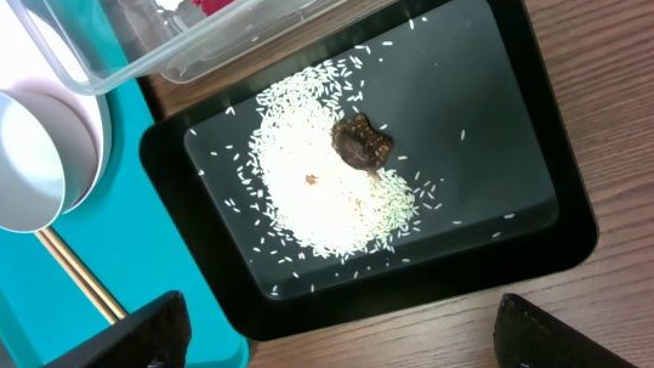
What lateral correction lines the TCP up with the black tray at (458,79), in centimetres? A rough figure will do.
8cm to the right
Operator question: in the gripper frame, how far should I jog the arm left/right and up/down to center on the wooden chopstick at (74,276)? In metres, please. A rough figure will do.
0.26m to the left, then 0.19m down
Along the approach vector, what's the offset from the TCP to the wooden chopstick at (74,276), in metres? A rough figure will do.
about 0.23m
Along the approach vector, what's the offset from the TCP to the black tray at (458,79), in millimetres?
about 188mm
